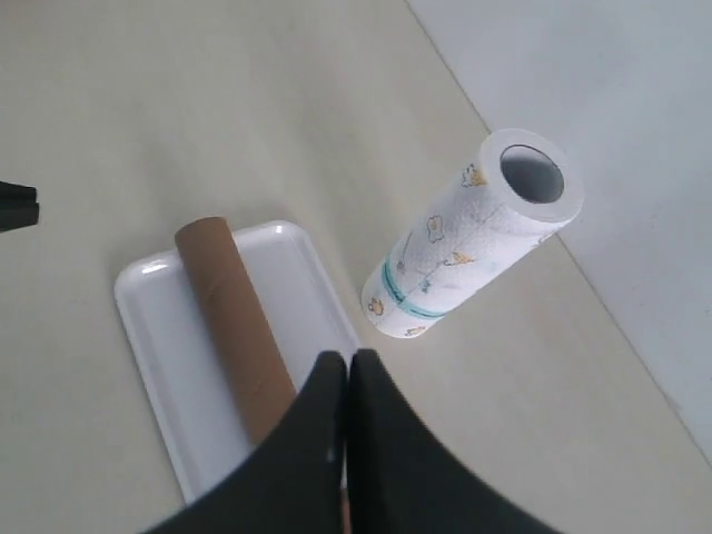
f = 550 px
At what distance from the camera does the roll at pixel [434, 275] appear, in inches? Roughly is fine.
Around 18 inches.
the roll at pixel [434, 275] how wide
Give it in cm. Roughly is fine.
Just about 8 centimetres.
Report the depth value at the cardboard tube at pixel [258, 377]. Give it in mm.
Looks like 456 millimetres.
